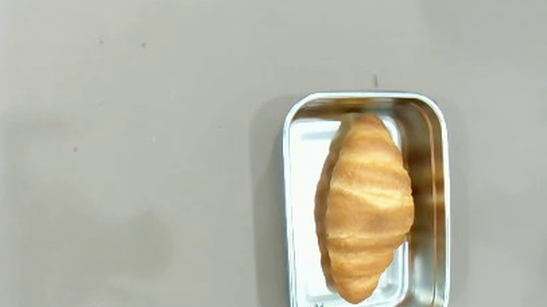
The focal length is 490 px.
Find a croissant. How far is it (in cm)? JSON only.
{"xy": [364, 202], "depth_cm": 34.5}
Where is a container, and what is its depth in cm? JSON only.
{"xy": [406, 306], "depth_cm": 39.1}
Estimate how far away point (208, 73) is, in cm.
36.8
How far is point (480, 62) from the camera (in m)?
0.397
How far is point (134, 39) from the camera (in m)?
0.358
